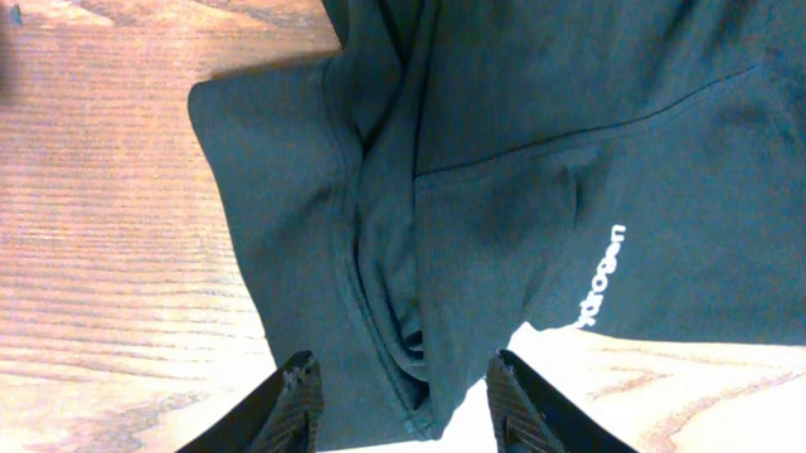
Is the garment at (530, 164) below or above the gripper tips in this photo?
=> above
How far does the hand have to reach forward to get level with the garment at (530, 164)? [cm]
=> 10.8
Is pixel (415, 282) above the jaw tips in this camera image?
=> yes
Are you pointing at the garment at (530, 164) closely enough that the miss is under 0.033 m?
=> no
